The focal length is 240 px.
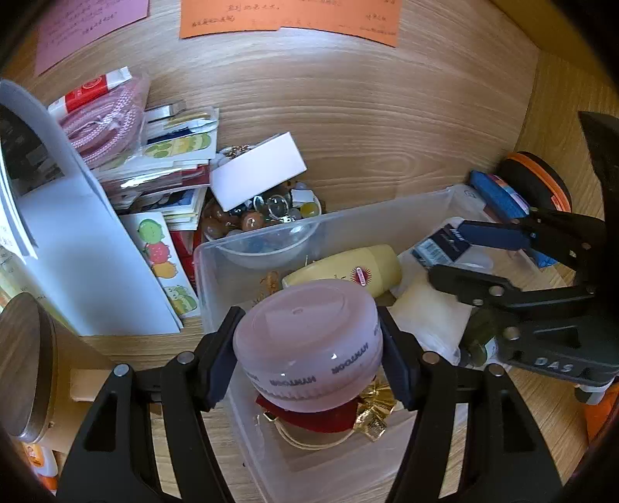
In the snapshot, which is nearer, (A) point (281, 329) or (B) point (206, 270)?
(A) point (281, 329)

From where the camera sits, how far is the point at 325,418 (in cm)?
11.9

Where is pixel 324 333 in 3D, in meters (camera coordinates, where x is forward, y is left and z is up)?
(0.080, -0.005, -0.029)

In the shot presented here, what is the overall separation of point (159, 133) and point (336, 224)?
5.77 inches

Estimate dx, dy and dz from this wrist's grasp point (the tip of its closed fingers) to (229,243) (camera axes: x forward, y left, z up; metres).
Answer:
(0.025, 0.054, 0.039)

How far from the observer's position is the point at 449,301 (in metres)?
0.130

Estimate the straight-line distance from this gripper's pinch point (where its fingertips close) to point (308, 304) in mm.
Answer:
33

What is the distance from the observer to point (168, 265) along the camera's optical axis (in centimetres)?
14.1

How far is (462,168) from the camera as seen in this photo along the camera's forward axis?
1.023ft

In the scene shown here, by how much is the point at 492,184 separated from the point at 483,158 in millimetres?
61

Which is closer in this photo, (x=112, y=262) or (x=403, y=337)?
(x=403, y=337)

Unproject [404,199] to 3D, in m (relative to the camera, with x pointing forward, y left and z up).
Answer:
(0.196, -0.084, 0.046)

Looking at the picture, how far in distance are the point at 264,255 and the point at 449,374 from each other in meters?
0.147

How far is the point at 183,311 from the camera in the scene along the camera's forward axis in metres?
0.178

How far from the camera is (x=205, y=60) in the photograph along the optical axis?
5.60 inches

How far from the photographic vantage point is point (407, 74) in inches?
7.61

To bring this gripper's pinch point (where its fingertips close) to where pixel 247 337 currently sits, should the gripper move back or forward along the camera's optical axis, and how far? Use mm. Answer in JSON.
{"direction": "back", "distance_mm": 43}

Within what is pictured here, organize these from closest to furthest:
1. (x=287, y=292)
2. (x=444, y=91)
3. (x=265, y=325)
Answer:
1. (x=265, y=325)
2. (x=287, y=292)
3. (x=444, y=91)

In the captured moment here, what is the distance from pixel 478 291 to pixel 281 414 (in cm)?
13.9

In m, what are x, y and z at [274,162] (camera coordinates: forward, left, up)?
(0.165, 0.025, 0.065)

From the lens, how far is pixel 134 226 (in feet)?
0.383

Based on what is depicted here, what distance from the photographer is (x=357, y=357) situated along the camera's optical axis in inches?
3.01

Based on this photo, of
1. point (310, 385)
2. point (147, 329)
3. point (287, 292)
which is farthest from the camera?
point (147, 329)

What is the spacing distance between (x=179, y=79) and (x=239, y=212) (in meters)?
0.140

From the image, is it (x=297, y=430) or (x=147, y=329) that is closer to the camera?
(x=297, y=430)

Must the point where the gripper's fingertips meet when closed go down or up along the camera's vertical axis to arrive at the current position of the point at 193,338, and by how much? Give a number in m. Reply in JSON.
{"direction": "down", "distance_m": 0.039}

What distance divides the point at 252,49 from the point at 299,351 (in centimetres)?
22.7
